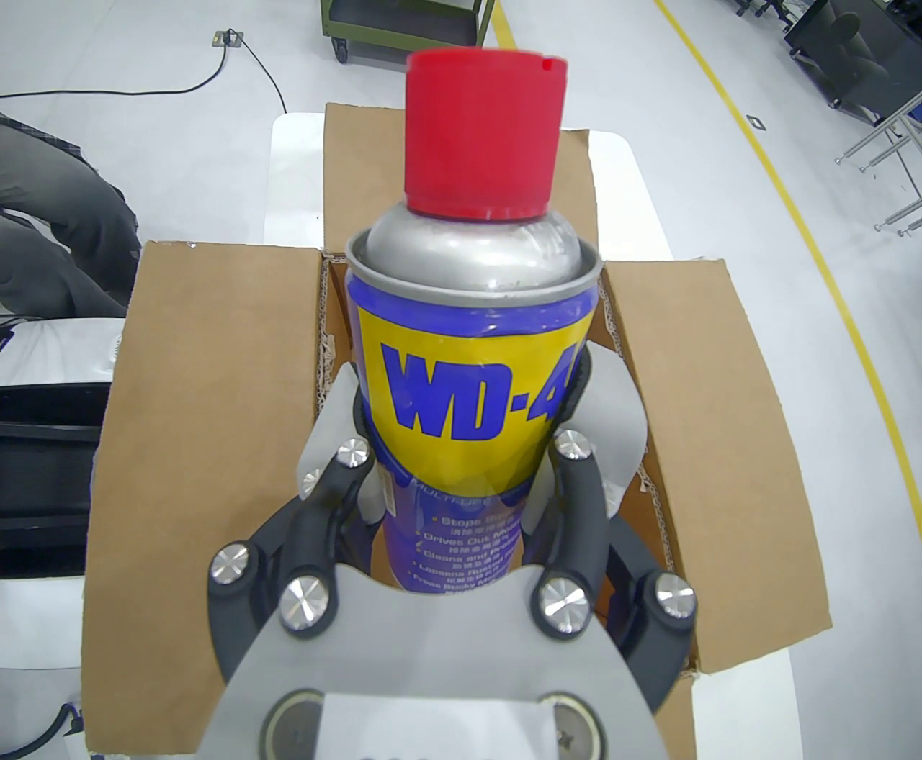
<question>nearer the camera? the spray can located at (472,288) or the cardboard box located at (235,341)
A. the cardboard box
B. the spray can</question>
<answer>B. the spray can</answer>
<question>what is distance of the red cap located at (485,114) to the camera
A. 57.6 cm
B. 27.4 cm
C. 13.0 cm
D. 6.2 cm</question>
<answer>D. 6.2 cm</answer>
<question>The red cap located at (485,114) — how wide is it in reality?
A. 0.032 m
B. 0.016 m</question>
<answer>A. 0.032 m</answer>
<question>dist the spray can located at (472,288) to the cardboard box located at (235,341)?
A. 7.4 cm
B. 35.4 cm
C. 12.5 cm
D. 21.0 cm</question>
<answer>D. 21.0 cm</answer>
